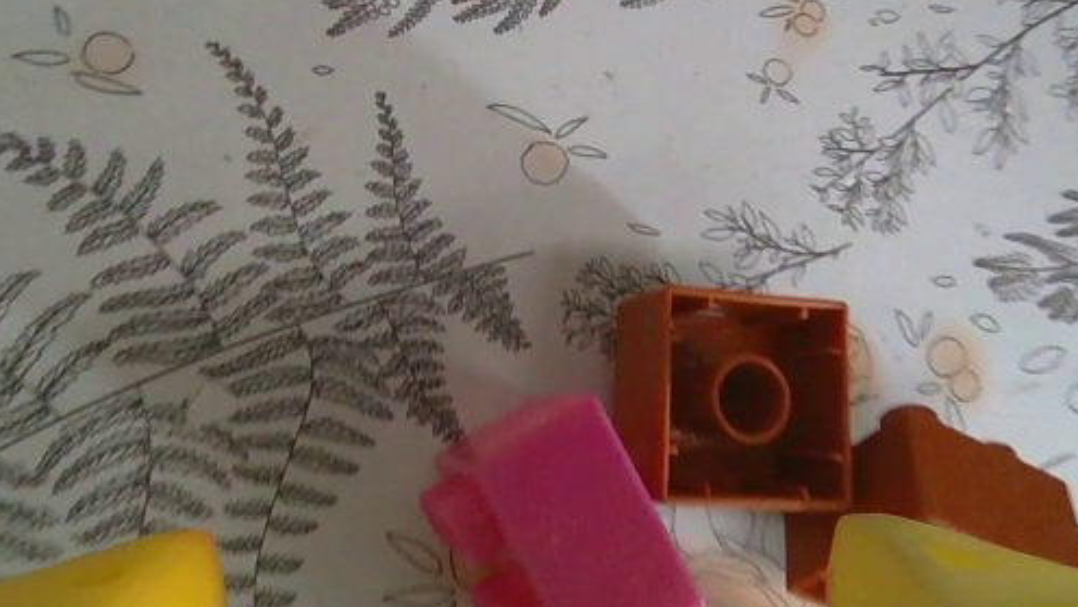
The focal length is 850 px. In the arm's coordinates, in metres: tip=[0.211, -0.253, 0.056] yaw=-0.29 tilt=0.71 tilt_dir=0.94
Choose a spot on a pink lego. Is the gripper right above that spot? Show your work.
Pink lego: pixel (561, 536)
Spot straight below the gripper: (499, 553)
Gap right in the image ~ 0.008 m
Gap up in the image ~ 0.002 m
Image right, in the arm's axes = (cos(yaw), sin(yaw)) = (cos(-0.29), sin(-0.29)) = (0.958, -0.286)
Image up, in the arm's axes = (-sin(yaw), cos(yaw)) = (0.286, 0.958)
Move = gap right * image right + gap up * image up = 0.008 * (0.958, -0.286) + 0.002 * (0.286, 0.958) = (0.008, 0.000) m
Goal = tip + move = (0.211, -0.253) + (0.008, 0.000) = (0.219, -0.253) m
Distance to move = sqrt(0.008**2 + 0.000**2) = 0.008 m
Lined up (within 0.02 m)? 0.008 < 0.02, so yes
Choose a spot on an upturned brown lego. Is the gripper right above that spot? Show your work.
Upturned brown lego: pixel (735, 397)
Spot straight below the gripper: (499, 553)
Gap right in the image ~ 0.044 m
Gap up in the image ~ 0.020 m
Image right, in the arm's axes = (cos(yaw), sin(yaw)) = (cos(-0.29), sin(-0.29)) = (0.958, -0.286)
Image up, in the arm's axes = (-sin(yaw), cos(yaw)) = (0.286, 0.958)
Move = gap right * image right + gap up * image up = 0.044 * (0.958, -0.286) + 0.020 * (0.286, 0.958) = (0.048, 0.007) m
Goal = tip + move = (0.211, -0.253) + (0.048, 0.007) = (0.259, -0.246) m
Distance to move = sqrt(0.048**2 + 0.007**2) = 0.049 m
Lined up (within 0.02 m)? 0.049 >= 0.02, so no
